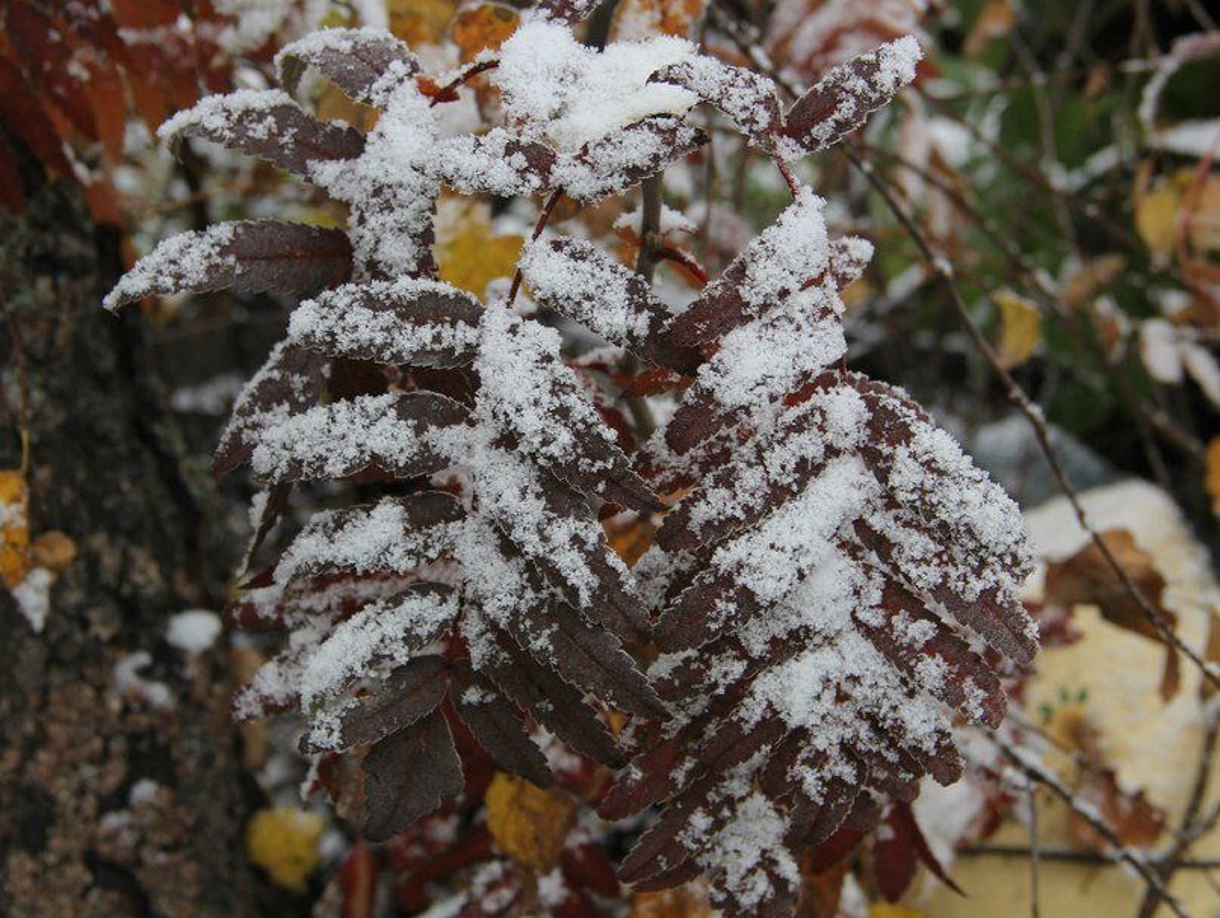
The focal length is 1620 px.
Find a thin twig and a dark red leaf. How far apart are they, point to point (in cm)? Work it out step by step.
Thin twig: at (534, 236), depth: about 33.7 cm
Dark red leaf: at (408, 776), depth: about 33.9 cm
Gap in the image plane: about 11.6 cm
Depth gap = 33.9 - 33.7 = 0.2 cm
Distance = sqrt(gap in the image plane^2 + depth gap^2) = sqrt(11.6^2 + 0.2^2) = 11.6 cm
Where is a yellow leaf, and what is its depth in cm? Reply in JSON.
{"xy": [472, 245], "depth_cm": 43.3}
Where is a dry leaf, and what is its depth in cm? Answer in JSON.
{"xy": [1114, 593], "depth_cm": 48.5}
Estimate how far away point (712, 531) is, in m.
0.324
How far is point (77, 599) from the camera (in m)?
0.490
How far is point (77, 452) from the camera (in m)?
0.489
